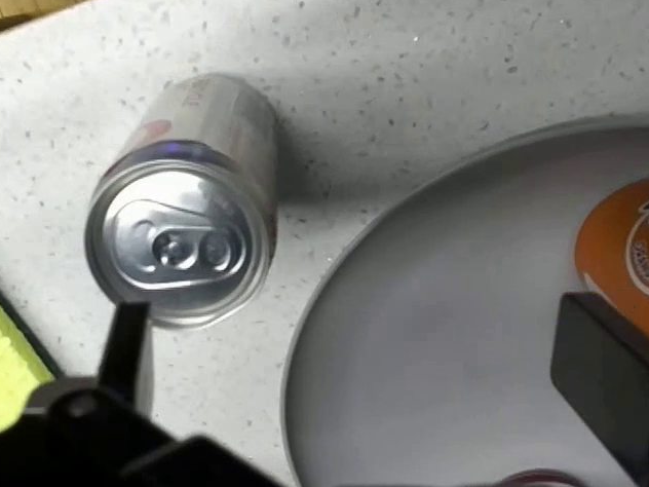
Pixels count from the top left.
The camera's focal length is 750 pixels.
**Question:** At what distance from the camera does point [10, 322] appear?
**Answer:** About 32.8 centimetres.

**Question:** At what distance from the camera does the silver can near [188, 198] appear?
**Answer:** About 20.8 centimetres.

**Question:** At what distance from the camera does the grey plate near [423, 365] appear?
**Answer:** About 35.7 centimetres.

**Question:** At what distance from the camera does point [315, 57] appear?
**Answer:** About 29.9 centimetres.

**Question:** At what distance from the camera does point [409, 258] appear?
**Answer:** About 33.1 centimetres.

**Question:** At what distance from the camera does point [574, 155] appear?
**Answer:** About 31.8 centimetres.

